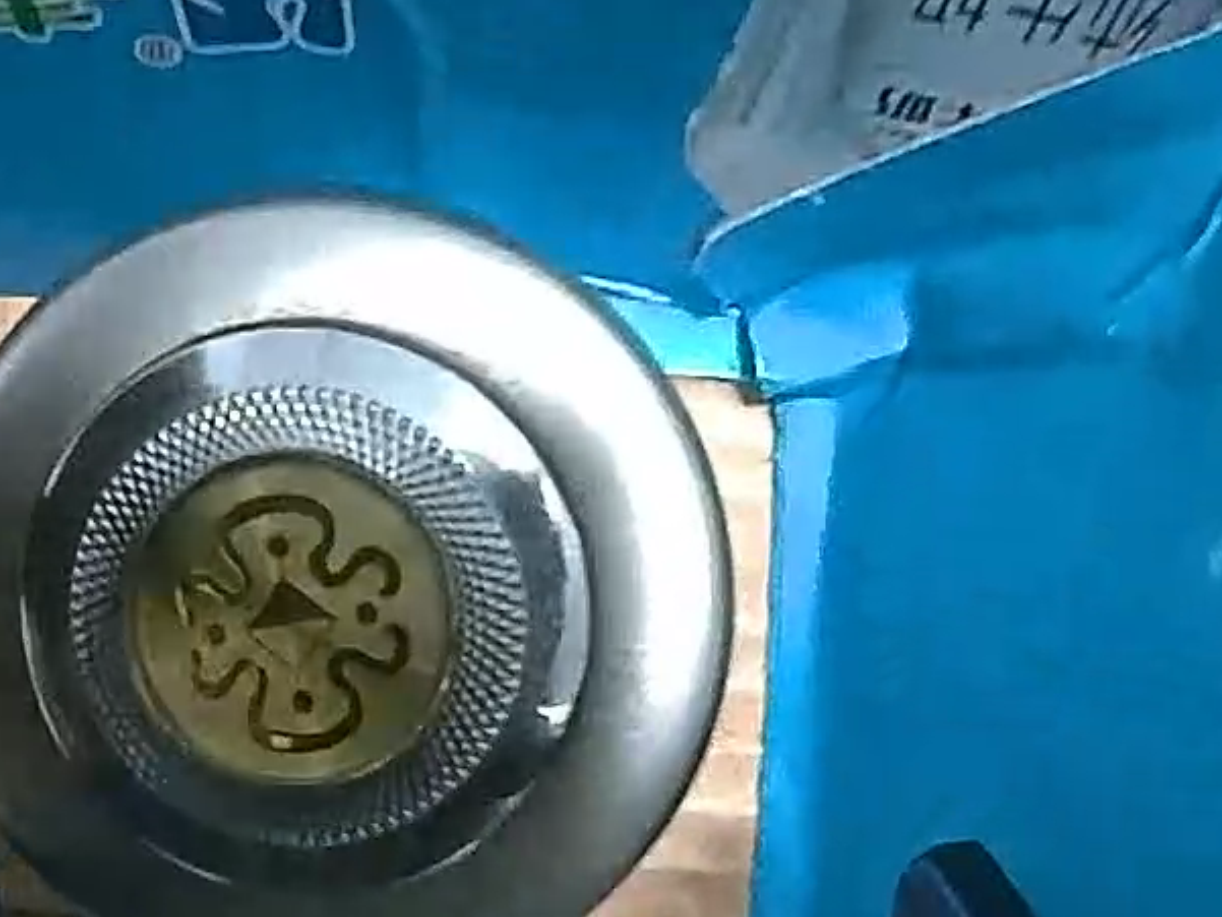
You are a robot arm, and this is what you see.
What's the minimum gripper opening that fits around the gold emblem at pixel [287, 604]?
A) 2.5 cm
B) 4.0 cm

A) 2.5 cm

